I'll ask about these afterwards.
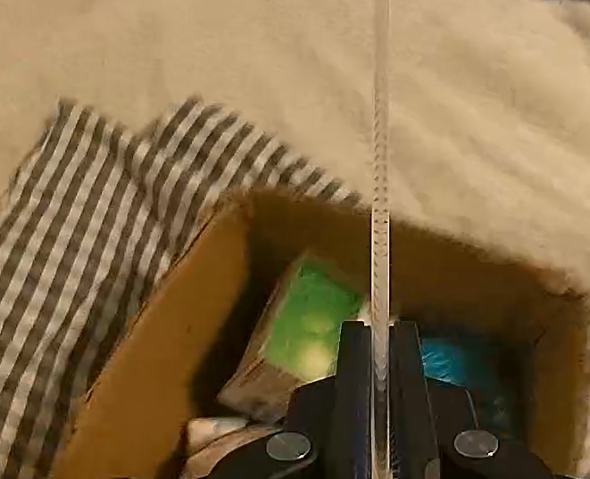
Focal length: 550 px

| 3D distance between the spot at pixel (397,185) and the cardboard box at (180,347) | 26.0 centimetres |
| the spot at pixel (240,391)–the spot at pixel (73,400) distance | 11.2 centimetres |
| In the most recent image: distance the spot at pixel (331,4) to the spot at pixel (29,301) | 48.5 centimetres |
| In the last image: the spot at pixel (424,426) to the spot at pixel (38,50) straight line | 56.0 centimetres |
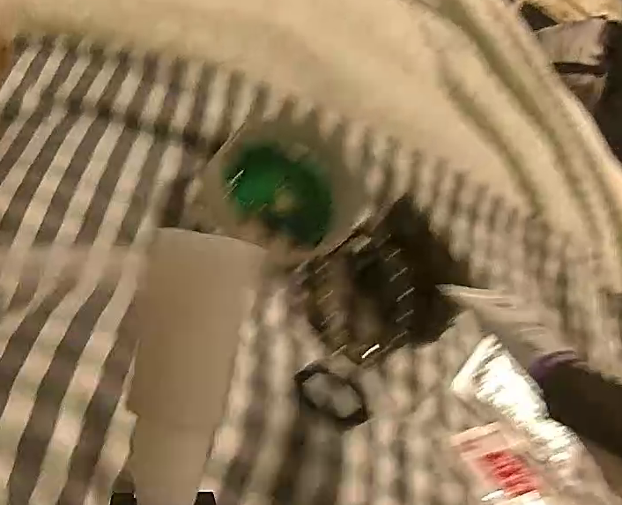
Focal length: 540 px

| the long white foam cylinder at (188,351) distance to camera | 9.6 centimetres |
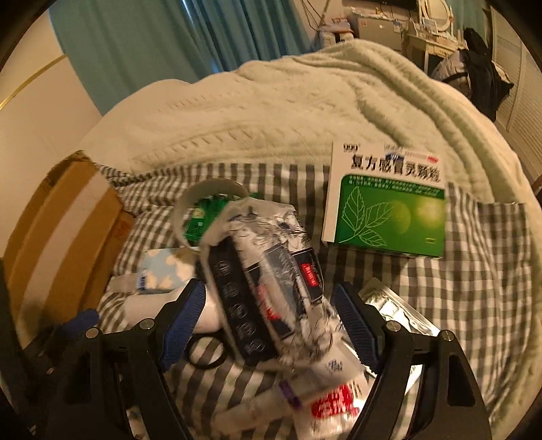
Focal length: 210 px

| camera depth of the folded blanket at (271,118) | 26.9 centimetres |
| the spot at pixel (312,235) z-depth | 20.8 centimetres |
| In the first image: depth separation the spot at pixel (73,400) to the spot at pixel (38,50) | 17.8 centimetres |
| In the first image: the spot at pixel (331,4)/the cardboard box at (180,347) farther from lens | The spot at pixel (331,4) |
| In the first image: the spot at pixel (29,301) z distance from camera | 34.0 centimetres |
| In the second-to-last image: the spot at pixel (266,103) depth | 34.3 centimetres |
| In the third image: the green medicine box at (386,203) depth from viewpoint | 12.1 centimetres |
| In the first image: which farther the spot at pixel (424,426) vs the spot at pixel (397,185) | The spot at pixel (397,185) |
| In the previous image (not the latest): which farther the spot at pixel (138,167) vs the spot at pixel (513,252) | The spot at pixel (513,252) |
